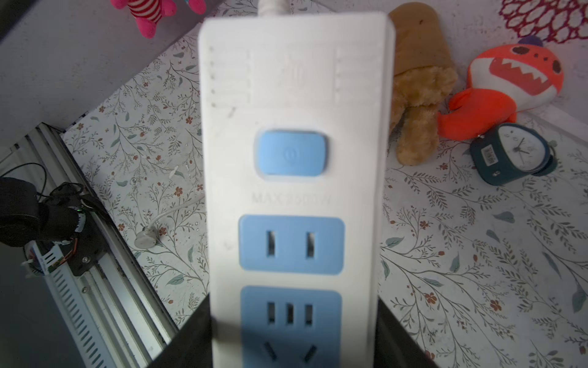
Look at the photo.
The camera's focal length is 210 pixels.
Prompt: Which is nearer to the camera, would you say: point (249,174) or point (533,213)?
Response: Point (249,174)

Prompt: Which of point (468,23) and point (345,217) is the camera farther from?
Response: Point (468,23)

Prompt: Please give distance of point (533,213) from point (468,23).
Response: ~35.3 cm

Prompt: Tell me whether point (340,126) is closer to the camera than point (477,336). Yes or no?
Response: Yes

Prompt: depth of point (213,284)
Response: ~6.4 cm

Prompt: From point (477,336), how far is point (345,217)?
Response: ~41.3 cm

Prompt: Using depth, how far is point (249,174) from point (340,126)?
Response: ~2.9 cm

